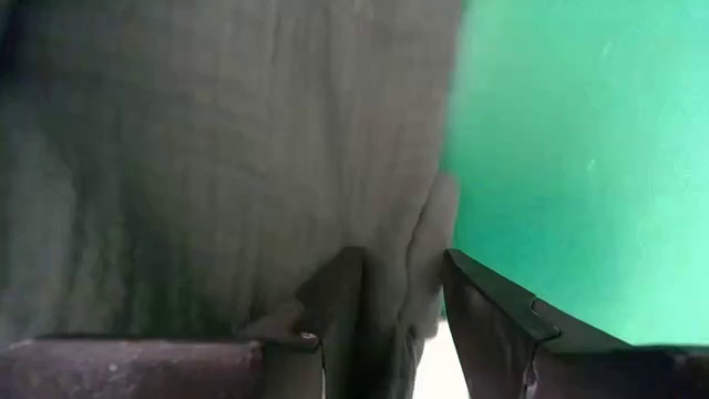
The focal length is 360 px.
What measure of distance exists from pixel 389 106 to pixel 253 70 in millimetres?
42

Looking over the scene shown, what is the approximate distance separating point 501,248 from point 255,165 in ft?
0.270

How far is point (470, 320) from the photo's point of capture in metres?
0.083

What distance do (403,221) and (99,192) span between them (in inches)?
3.67

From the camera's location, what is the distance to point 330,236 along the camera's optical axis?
0.110m

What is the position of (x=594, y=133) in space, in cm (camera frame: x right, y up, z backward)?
(7.3, 2.1, -10.9)

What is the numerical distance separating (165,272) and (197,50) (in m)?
0.068

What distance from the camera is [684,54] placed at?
0.103 metres

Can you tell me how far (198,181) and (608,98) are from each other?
0.126 metres

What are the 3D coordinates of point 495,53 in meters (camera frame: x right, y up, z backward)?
(0.042, 0.045, -0.108)

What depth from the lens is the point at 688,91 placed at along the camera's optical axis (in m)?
0.104

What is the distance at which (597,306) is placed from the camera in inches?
4.56

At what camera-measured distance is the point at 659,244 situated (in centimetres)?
11.1

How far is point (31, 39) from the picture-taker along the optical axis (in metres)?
0.103

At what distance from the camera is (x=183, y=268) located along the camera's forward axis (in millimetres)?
111

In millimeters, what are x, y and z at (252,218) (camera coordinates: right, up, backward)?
(-32, -5, -110)

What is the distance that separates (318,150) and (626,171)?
9.5cm

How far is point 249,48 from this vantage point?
104 millimetres
